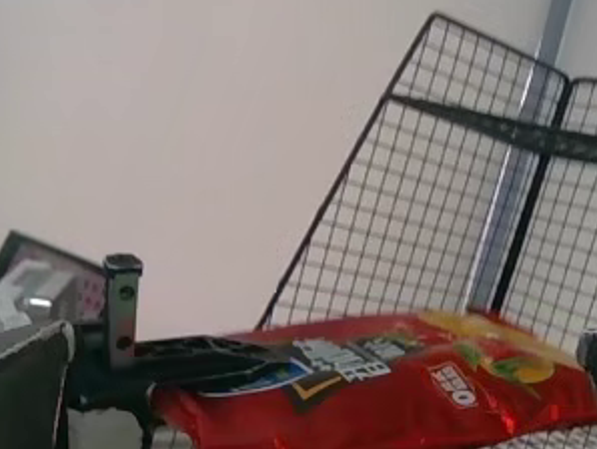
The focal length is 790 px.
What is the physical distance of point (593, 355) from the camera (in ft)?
0.33

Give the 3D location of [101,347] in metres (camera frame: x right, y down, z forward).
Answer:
(-0.069, 0.044, 0.276)

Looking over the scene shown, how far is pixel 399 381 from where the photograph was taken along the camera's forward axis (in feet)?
0.92

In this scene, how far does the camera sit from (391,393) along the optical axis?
276 mm

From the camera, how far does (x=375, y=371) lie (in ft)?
0.94

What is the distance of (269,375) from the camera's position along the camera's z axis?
28.2 centimetres

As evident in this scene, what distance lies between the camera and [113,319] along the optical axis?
27.1 centimetres

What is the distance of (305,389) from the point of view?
27.3 centimetres

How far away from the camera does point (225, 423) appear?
25.8 cm

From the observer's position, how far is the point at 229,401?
0.882 ft
